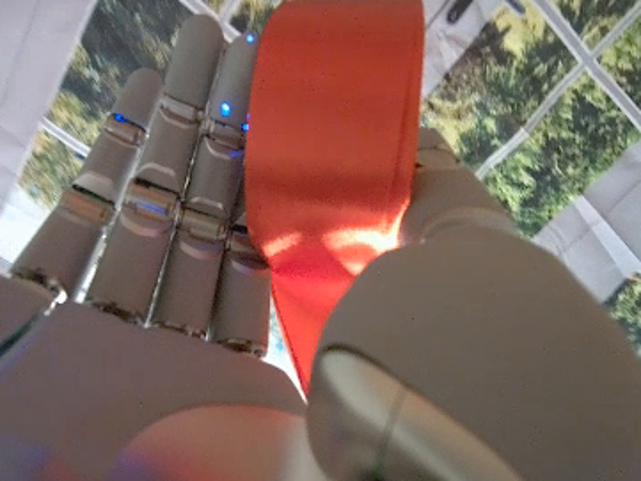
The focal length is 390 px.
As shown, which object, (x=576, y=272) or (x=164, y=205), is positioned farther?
(x=576, y=272)

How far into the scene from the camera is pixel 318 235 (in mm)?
105

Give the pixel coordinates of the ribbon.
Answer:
(332,134)

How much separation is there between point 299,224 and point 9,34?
17.88 inches

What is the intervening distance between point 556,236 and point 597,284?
10.3 cm

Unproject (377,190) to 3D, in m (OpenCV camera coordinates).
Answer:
(0.012, -0.011, 0.097)

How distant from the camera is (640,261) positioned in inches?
24.09

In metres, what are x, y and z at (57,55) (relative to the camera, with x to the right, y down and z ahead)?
(-0.282, -0.185, 0.374)

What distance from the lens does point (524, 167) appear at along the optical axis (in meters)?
0.518

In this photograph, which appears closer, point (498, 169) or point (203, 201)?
point (203, 201)

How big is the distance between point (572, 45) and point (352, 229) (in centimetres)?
47.4

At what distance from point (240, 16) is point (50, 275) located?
0.376 m

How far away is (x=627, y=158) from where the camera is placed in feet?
1.769

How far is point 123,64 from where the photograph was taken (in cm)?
38.8

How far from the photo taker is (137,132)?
109 millimetres

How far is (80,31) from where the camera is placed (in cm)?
36.7

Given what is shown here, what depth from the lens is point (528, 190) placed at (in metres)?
0.533

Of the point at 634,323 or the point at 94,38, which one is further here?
the point at 634,323
